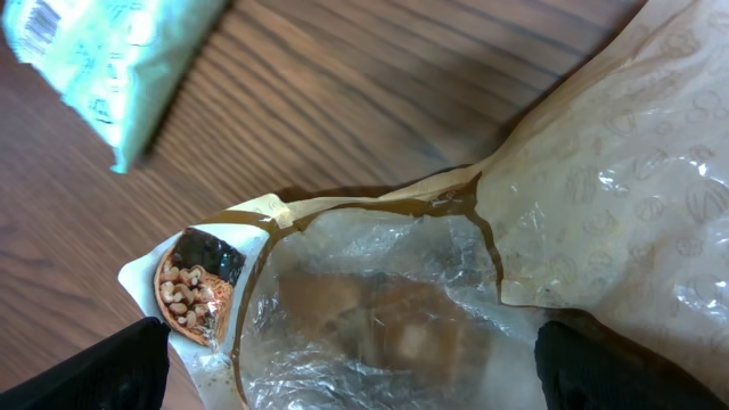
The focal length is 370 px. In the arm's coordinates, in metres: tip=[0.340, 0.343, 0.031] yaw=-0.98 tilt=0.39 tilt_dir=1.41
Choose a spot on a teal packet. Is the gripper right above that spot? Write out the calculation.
Teal packet: pixel (109, 49)
Spot straight below the gripper: (381, 302)
Gap right in the picture ~ -0.097 m
Gap up in the picture ~ 0.082 m
Picture right, in the arm's axes = (cos(yaw), sin(yaw)) = (cos(-0.98), sin(-0.98)) = (0.557, -0.830)
Picture up, in the arm's axes = (-sin(yaw), cos(yaw)) = (0.830, 0.557)
Move = gap right * picture right + gap up * picture up = -0.097 * (0.557, -0.830) + 0.082 * (0.830, 0.557) = (0.014, 0.126) m
Target = tip + move = (0.340, 0.343) + (0.014, 0.126) = (0.354, 0.469) m
Length of the move = sqrt(0.014**2 + 0.126**2) = 0.127 m
Lined up (within 0.02 m)? 0.127 >= 0.02, so no
